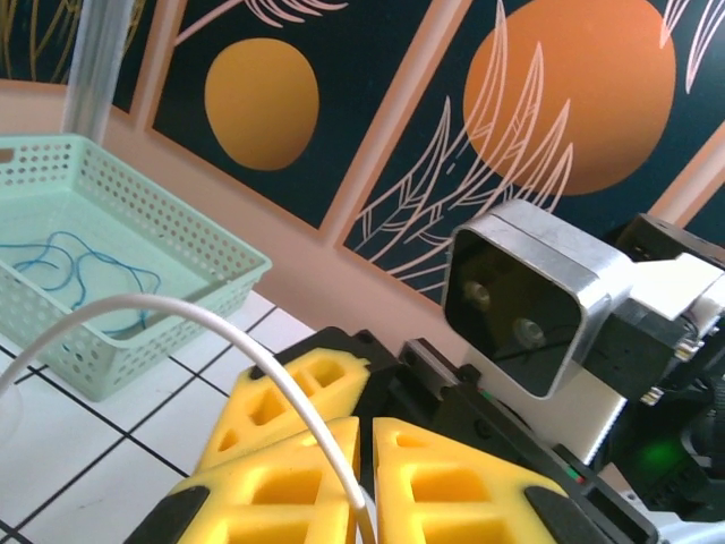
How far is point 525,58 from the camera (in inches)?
20.41

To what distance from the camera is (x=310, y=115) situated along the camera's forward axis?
0.613 metres

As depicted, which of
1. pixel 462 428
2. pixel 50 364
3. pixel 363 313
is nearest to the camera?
pixel 462 428

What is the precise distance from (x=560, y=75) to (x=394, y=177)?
0.751 ft

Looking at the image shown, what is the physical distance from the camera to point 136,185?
609mm

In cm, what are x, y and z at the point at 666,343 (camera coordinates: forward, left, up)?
(11.0, -7.6, -1.7)

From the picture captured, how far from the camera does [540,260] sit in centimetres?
11.0

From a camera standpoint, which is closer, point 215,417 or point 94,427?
point 94,427

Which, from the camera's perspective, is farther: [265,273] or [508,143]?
[265,273]

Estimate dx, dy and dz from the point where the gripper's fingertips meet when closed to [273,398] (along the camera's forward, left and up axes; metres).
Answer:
(0.039, 0.027, -0.002)

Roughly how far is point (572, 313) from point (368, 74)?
1.777ft

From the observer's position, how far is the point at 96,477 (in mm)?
344

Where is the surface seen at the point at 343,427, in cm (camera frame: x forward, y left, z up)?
(8.4, 0.3, -2.9)

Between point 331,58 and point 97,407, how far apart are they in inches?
18.98

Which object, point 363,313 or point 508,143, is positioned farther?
point 363,313

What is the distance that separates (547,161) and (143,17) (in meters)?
0.595

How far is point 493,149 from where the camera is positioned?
22.04 inches

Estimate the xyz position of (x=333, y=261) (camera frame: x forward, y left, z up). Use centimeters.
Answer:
(67.0, 4.0, 2.0)

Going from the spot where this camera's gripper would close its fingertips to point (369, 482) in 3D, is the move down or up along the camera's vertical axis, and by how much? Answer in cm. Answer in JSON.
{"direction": "down", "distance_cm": 4.5}

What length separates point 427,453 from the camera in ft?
0.241

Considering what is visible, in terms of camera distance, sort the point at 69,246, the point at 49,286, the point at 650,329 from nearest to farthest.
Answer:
1. the point at 650,329
2. the point at 49,286
3. the point at 69,246

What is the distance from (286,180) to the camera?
2.143 feet

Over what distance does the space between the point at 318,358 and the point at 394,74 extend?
0.505 meters

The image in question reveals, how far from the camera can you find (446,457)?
0.072 meters

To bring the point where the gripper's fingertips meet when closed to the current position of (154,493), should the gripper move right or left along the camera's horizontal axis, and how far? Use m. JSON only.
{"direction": "left", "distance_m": 0.166}

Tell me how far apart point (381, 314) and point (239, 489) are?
2.016ft

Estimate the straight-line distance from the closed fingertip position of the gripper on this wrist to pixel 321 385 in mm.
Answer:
61
